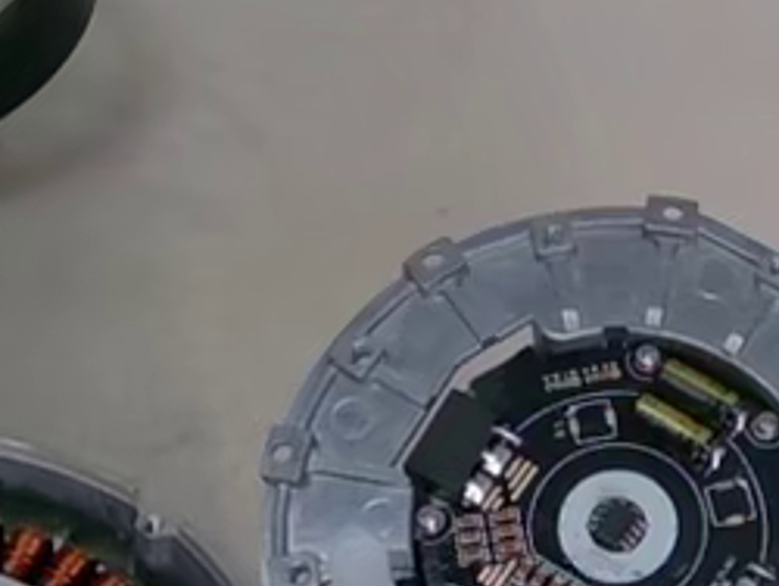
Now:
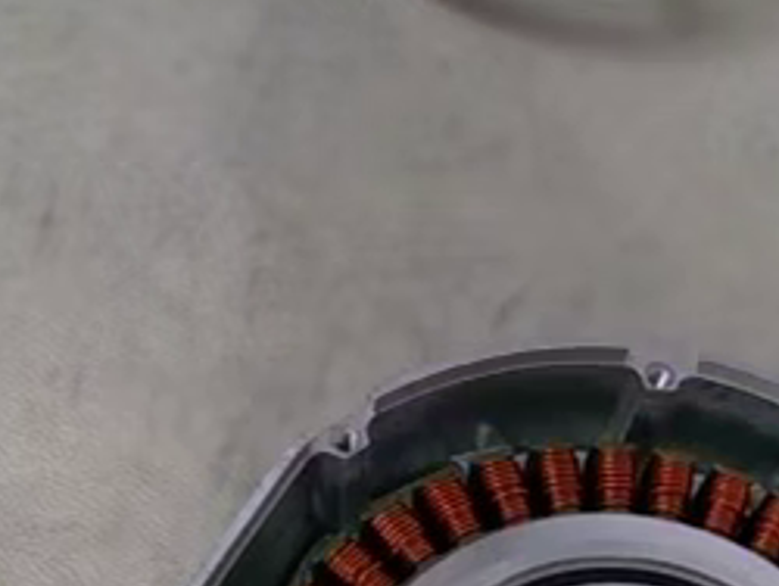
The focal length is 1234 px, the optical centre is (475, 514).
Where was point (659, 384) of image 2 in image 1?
out of view
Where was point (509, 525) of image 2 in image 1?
out of view
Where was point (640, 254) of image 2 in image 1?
out of view
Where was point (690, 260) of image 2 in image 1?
out of view
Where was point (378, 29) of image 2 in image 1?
out of view
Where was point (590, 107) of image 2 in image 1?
out of view
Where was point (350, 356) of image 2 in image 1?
out of view
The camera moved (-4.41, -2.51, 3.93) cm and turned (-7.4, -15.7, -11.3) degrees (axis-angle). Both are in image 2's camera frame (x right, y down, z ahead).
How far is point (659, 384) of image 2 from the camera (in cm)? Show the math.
Match in image 1: out of view, so can't triangulate
Estimated depth ≈ 13.3 cm
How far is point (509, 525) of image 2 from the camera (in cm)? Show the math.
Match in image 1: out of view, so can't triangulate
Estimated depth ≈ 12.7 cm
